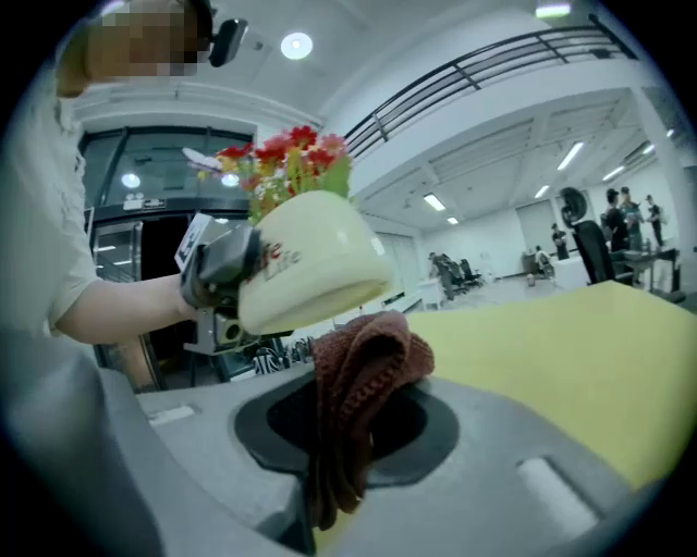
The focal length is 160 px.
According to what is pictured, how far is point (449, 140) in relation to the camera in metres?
1.445

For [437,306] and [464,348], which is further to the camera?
[437,306]

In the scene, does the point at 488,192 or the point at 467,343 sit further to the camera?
the point at 488,192

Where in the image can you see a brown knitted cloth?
(365, 371)

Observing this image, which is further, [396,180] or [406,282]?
[406,282]

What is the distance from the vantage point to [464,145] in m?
1.731

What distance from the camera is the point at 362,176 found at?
2.307 metres

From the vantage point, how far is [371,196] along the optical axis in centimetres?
307.9

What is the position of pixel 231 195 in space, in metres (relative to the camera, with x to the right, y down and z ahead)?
(-2.033, -1.467, 2.255)

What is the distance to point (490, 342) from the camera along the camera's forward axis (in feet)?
1.215

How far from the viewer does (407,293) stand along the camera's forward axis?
530.4 cm

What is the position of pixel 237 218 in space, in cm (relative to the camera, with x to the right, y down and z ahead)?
(-185.9, -104.3, 230.6)

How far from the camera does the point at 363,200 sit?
320.2 centimetres

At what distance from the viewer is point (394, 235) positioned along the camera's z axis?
5.278 meters

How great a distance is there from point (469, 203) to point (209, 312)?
589.7 centimetres

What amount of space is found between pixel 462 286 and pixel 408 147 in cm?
530.7

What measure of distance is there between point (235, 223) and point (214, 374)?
2.311m

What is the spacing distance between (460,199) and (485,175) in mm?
1178
